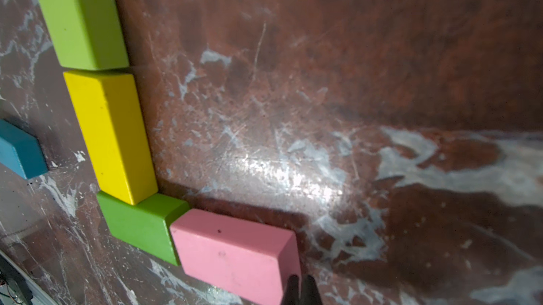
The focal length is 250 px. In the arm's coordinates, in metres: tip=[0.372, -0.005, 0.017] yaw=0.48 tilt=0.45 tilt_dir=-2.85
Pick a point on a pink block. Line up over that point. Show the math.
Pink block: at (240, 254)
Spot straight below the gripper: (312, 262)
Gap right in the picture ≈ -0.025 m
Gap up in the picture ≈ 0.006 m
Picture right, in the arm's axes = (cos(yaw), sin(yaw)) = (cos(0.48), sin(0.48)) = (0.887, 0.462)
Picture up, in the arm's axes = (-sin(yaw), cos(yaw)) = (-0.462, 0.887)
Move = gap right × picture right + gap up × picture up = -0.025 × (0.887, 0.462) + 0.006 × (-0.462, 0.887) = (-0.025, -0.006) m
Goal = tip + move = (0.372, -0.005) + (-0.025, -0.006) = (0.347, -0.011) m
Length of the move = √((-0.025)² + (-0.006)²) = 0.026 m
Lined up to begin with (within 0.02 m)? 0.026 ≥ 0.02, so no
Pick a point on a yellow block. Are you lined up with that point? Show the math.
Yellow block: at (101, 90)
Spot straight below the gripper: (312, 262)
Gap right in the picture ≈ -0.090 m
Gap up in the picture ≈ 0.063 m
Picture right, in the arm's axes = (cos(yaw), sin(yaw)) = (cos(0.48), sin(0.48)) = (0.887, 0.462)
Picture up, in the arm's axes = (-sin(yaw), cos(yaw)) = (-0.462, 0.887)
Move = gap right × picture right + gap up × picture up = -0.090 × (0.887, 0.462) + 0.063 × (-0.462, 0.887) = (-0.109, 0.014) m
Goal = tip + move = (0.372, -0.005) + (-0.109, 0.014) = (0.263, 0.009) m
Length of the move = √((-0.109)² + 0.014²) = 0.110 m
Lined up (within 0.02 m)? 0.110 ≥ 0.02, so no
